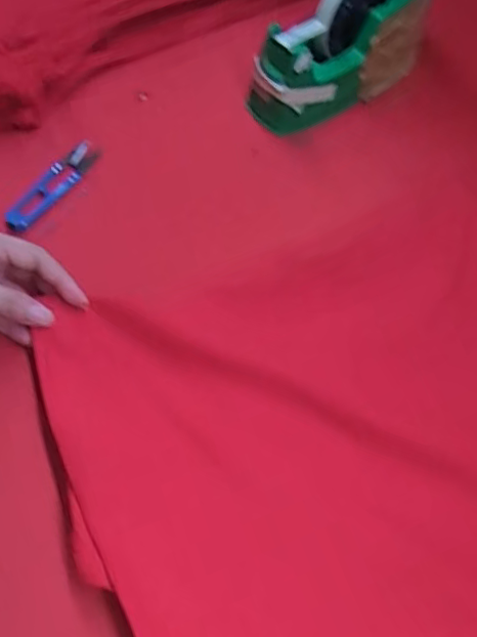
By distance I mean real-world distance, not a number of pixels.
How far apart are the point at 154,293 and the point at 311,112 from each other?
0.216 metres

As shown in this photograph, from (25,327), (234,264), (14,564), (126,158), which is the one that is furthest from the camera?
(126,158)

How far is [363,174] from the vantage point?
0.501 metres

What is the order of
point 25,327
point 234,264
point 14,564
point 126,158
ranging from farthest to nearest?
point 126,158 > point 234,264 > point 25,327 > point 14,564

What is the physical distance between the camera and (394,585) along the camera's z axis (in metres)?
0.356

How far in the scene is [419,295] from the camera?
0.451 m

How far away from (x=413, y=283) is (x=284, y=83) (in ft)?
0.624

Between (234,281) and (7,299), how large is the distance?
0.158 m

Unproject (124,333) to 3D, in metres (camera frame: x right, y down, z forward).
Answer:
(-0.079, 0.010, 0.418)

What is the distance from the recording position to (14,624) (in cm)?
34.4

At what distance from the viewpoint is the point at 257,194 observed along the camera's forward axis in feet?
1.617

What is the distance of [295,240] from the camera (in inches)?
18.46

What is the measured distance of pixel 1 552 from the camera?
0.360 m

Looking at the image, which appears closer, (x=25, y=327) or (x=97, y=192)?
(x=25, y=327)

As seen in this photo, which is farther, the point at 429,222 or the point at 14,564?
the point at 429,222

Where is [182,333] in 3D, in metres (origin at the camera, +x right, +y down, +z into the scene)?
(-0.039, 0.011, 0.423)

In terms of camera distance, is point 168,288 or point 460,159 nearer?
point 168,288

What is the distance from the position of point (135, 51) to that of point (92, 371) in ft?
1.036

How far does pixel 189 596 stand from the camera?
0.348 m

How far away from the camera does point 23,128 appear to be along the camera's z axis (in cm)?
50.9

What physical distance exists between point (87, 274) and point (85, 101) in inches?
6.95

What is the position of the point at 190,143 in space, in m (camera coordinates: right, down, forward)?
(-0.040, -0.145, 0.520)

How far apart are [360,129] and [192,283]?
211mm
